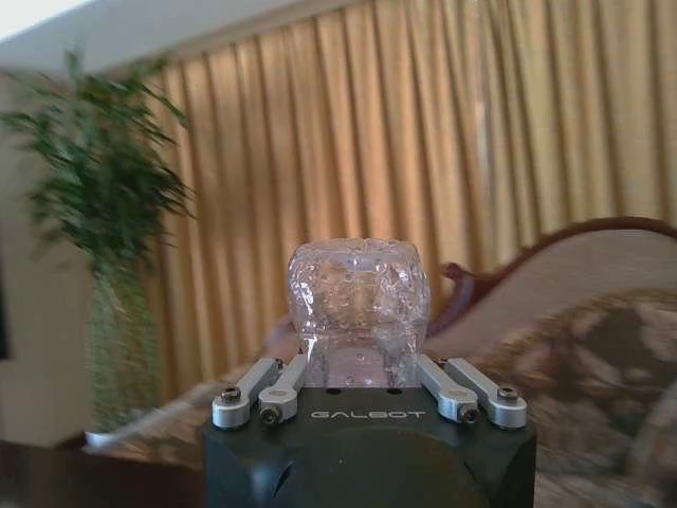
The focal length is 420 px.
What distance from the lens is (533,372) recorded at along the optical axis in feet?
3.930

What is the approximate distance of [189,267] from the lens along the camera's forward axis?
2.656 m

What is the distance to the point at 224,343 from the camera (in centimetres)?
259.4

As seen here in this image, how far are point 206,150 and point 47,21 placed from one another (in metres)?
0.956

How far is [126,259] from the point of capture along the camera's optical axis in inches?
78.96

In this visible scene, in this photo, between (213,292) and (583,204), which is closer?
(583,204)

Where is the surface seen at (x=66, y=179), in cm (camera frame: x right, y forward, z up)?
(-123.1, 189.0, 35.7)

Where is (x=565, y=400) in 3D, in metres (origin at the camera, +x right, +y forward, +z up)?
(0.643, 1.138, -0.399)

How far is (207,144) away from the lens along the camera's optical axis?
255.8 cm

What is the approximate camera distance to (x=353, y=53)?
2195mm

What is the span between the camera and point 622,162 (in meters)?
1.812

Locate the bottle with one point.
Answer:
(361, 310)

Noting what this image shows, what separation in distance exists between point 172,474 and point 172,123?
249.8 centimetres

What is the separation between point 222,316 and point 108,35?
1656 millimetres

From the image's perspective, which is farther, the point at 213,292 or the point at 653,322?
the point at 213,292

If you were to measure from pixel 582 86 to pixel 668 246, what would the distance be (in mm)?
931

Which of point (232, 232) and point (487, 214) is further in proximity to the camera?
point (232, 232)

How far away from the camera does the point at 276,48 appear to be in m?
2.359
